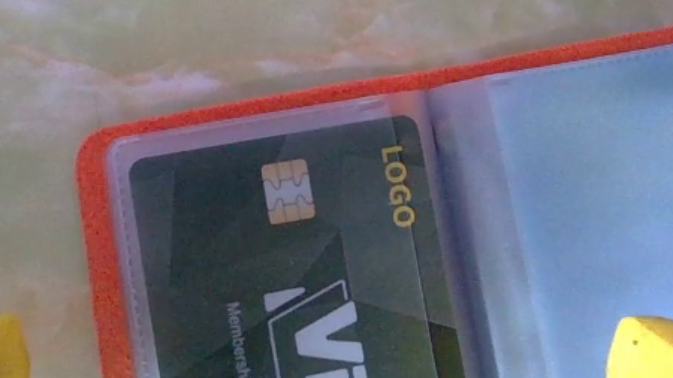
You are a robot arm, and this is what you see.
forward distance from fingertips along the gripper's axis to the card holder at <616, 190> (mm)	37
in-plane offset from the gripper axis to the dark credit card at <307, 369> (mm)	left: 2, down: 22
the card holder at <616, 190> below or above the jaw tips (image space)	above
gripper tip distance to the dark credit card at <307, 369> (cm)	2
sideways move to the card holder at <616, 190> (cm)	right: 7
